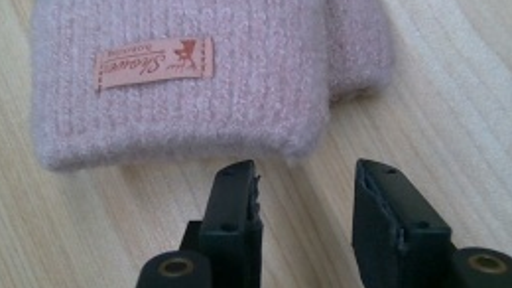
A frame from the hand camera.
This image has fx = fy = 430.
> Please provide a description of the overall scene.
A fuzzy, pale pink knitted item with a small stitched label rests on a light wood-grain surface, with more of the same knitted material partly visible behind it. Two black gripper fingers extend into view from the bottom of the image.
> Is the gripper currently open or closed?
The gripper is open.
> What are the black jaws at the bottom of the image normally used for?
Grasping and holding objects.
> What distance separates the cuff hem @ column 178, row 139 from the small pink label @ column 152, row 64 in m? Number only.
0.020
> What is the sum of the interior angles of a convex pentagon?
540 degrees.
